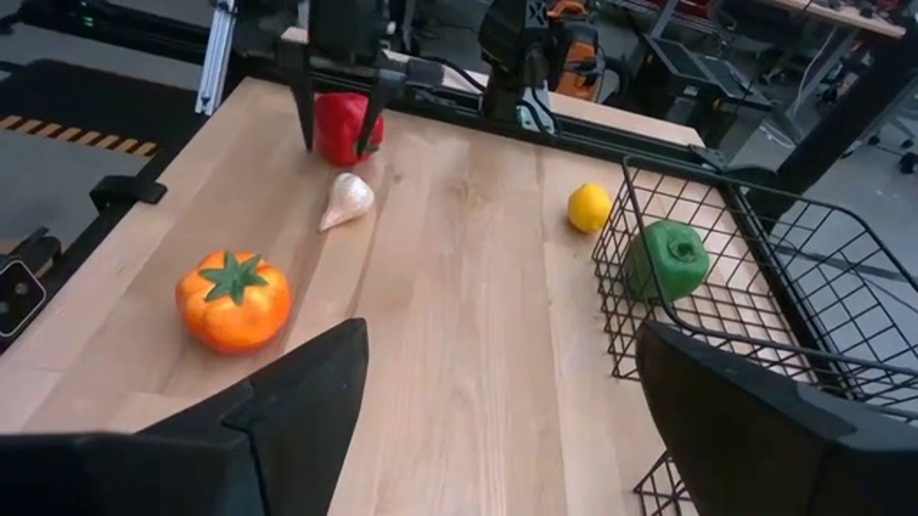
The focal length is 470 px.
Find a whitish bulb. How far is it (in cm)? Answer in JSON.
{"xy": [352, 192], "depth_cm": 46.9}
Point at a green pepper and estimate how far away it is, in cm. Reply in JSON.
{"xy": [677, 252], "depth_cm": 46.8}
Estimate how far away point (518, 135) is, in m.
0.685
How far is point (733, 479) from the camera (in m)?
0.073
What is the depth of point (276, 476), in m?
0.064
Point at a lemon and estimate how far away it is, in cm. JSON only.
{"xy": [588, 202], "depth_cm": 54.8}
